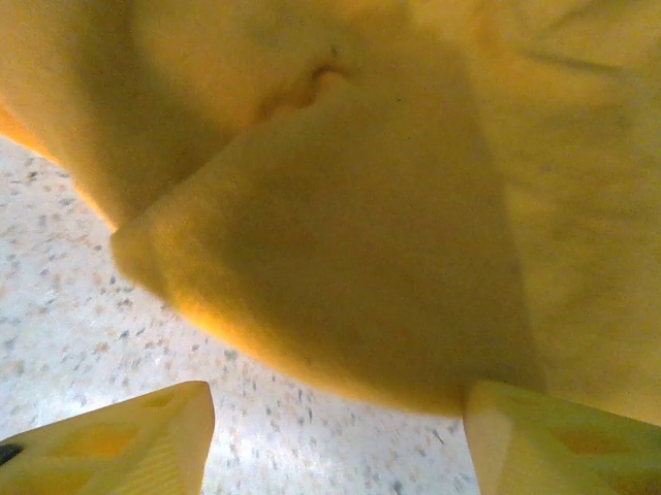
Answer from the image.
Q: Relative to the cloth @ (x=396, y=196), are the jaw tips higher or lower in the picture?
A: Lower.
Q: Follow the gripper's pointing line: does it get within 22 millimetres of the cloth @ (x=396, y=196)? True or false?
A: False.
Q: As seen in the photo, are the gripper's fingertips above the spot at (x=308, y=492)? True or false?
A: True.
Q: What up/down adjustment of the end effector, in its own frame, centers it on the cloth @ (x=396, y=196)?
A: 36 millimetres up.
